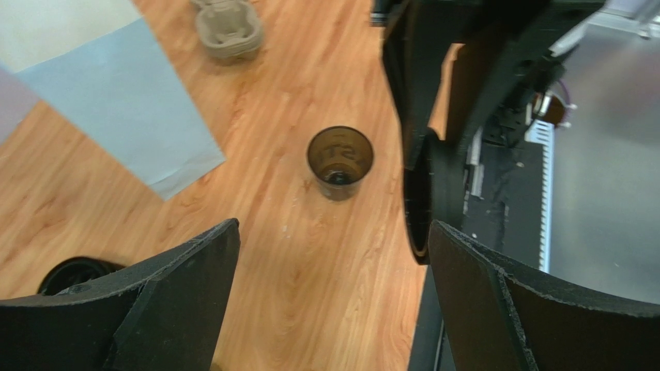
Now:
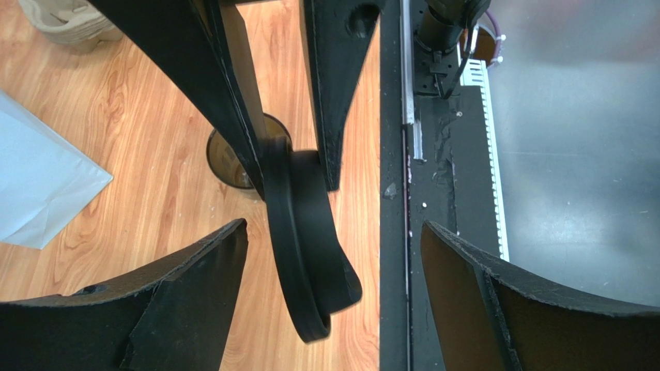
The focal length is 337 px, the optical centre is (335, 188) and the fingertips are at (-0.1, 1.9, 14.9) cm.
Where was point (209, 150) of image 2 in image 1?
[310, 149]
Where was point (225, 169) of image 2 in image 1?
[318, 166]
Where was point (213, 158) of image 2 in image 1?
[312, 155]
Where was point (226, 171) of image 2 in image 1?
[318, 167]
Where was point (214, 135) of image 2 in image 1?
[317, 137]
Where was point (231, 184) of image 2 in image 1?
[322, 178]
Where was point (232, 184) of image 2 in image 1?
[322, 179]
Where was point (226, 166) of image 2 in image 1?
[320, 163]
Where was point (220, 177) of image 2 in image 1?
[315, 171]
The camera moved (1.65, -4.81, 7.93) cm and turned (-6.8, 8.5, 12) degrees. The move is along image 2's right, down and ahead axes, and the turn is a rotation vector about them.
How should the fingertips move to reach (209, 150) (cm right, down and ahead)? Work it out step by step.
In image 1: (310, 149)
Lens distortion: small
Corrected for the turn = (310, 149) rotated by (6.8, -8.5, -12) degrees = (246, 118)
Shift in x = 246 − 209 = 37 px
Pixels from centre = 246 − 335 = -89 px
Depth = (focal length × move right − pixels from centre × move ahead) ÷ shift = (337 × 1.65 − (-89) × 7.93) ÷ 37 = (556.05 − (-705.77)) ÷ 37 = 1261.82 ÷ 37 = 34.1 cm
Right of the camera ≈ -12.9 cm
Down from the camera ≈ -3.9 cm
Offset = (right, down, depth) − fingertips = (-12.9, -3.9, 34.1) − (-0.1, 1.9, 14.9) = (-12.8, -5.8, 19.2) cm
Between the fingers? no
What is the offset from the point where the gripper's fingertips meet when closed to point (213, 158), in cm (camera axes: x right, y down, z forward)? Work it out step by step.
In image 1: (312, 155)
Lens distortion: small
Corrected for the turn = (312, 155) rotated by (6.8, -8.5, -12) degrees = (249, 124)
Shift in x = 249 − 213 = 36 px
Pixels from centre = 249 − 335 = -86 px
Depth = (focal length × move right − pixels from centre × move ahead) ÷ shift = (337 × 1.65 − (-86) × 7.93) ÷ 36 = (556.05 − (-681.98)) ÷ 36 = 1238.03 ÷ 36 = 34.4 cm
Right of the camera ≈ -12.6 cm
Down from the camera ≈ -3.1 cm
Offset = (right, down, depth) − fingertips = (-12.6, -3.1, 34.4) − (-0.1, 1.9, 14.9) = (-12.5, -5.0, 19.5) cm
Between the fingers? no
